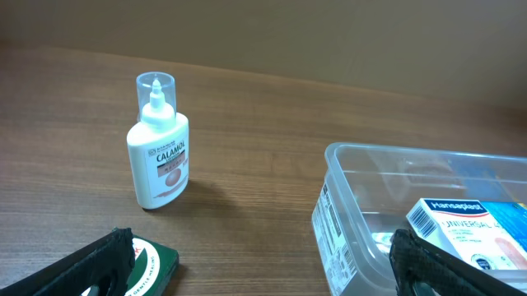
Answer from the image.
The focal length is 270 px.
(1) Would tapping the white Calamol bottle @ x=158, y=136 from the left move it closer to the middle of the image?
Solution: yes
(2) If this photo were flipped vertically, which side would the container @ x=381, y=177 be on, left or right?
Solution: right
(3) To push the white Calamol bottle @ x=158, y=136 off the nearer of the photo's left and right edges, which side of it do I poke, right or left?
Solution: right
